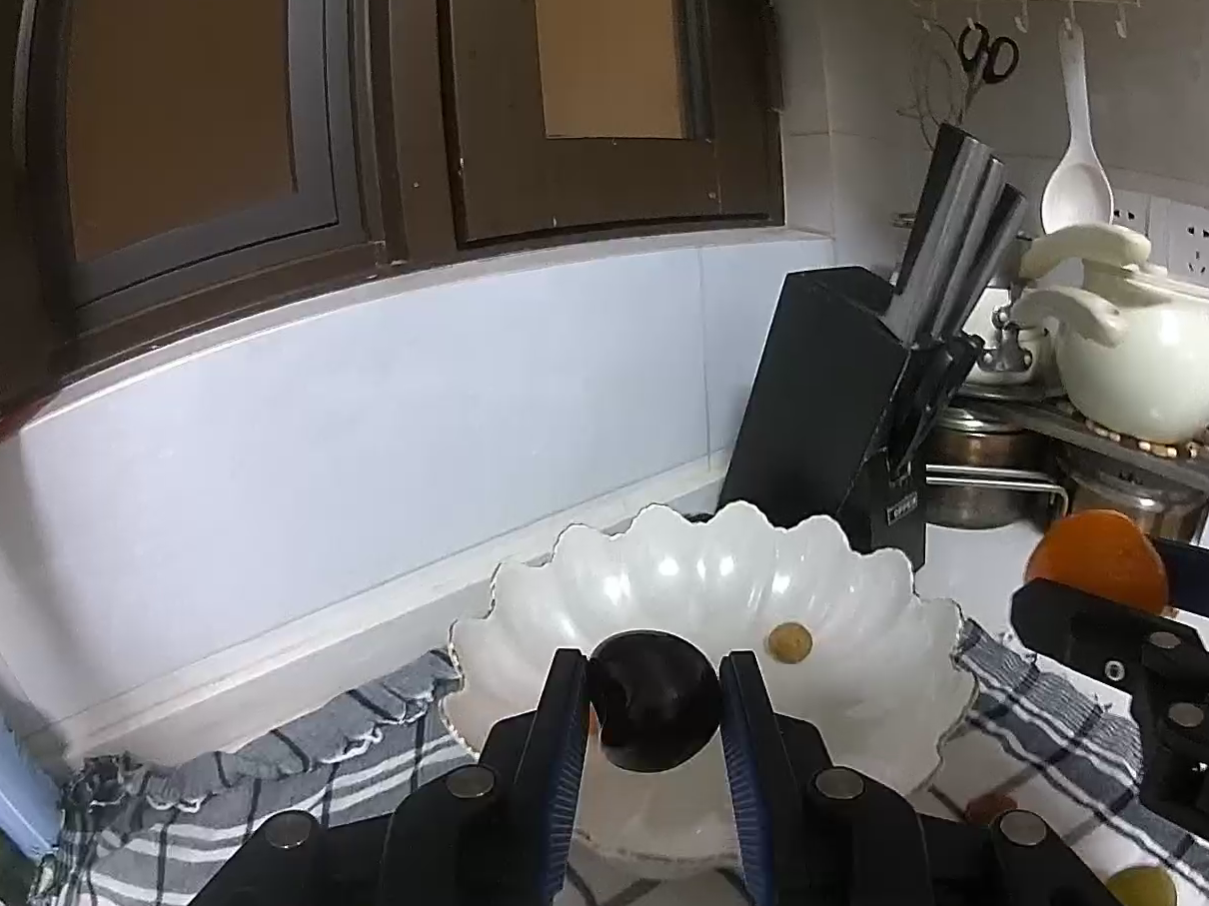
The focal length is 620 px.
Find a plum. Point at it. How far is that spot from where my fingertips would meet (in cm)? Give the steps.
Where the fingertips would meet: pixel (652, 672), depth ≈ 13.1 cm
Plum: pixel (656, 700), depth ≈ 11.3 cm
Forward = object depth − fingertip depth = 11.3 − 13.1 = -1.8 cm
Right of the fingertips ≈ 0.1 cm
Down from the fingertips ≈ 0.1 cm
Total distance = √(forward² + right² + down²) = √((-1.8)² + 0.1² + 0.1²) = 1.8 cm
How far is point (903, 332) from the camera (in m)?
0.33
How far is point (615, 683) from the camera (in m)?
0.12
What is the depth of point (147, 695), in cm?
29.4
